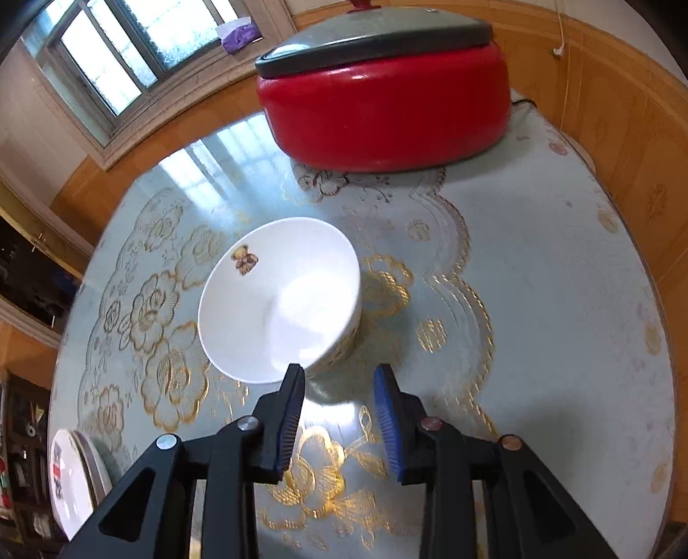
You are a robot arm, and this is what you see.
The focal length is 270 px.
(1) hey which is further back, point (484, 310) or point (517, 466)
A. point (484, 310)
B. point (517, 466)
Solution: A
(2) Distance of point (268, 70) from the lens?
A. 22 millimetres
B. 102 millimetres
C. 219 millimetres
D. 48 millimetres
Solution: C
(3) i need the depth for point (538, 186)
A. 216 millimetres
B. 331 millimetres
Solution: A
(4) What's farther from the viewpoint: point (383, 230) or point (479, 376)?
A. point (383, 230)
B. point (479, 376)
Solution: A
(5) Tell me how far into the scene point (425, 253) sits, measured from the camera.
A. 214 millimetres
B. 771 millimetres
C. 406 millimetres
D. 113 millimetres
Solution: A
(6) how far away is point (383, 230) from point (484, 310)
A. 110 millimetres
B. 58 millimetres
Solution: A
